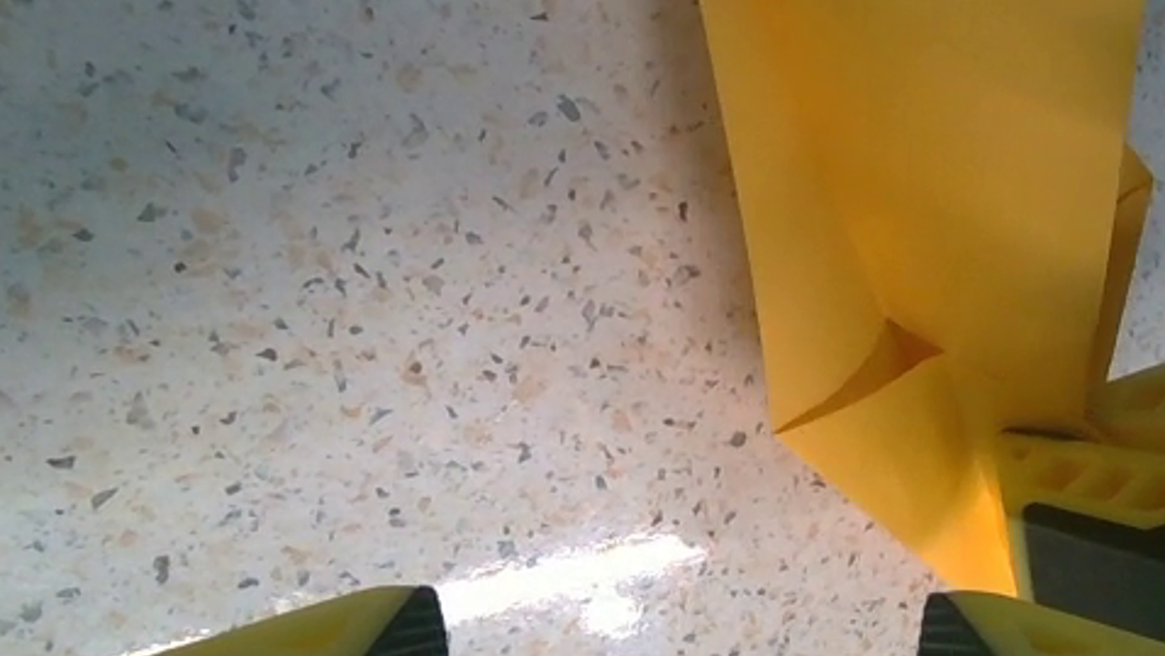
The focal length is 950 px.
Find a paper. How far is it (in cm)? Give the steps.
Location: (924, 25)
Endpoints: (743, 222), (1125, 141)
Span in the image = √((1125 − 743)² + (222 − 141)²) = 390 px
Actual span ≈ 6.6 cm
Distance = focal length × actual span / span in the image = 950 × 6.6 / 390 = 16.1 cm
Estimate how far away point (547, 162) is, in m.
0.17
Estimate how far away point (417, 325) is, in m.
0.16
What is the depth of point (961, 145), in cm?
16.7
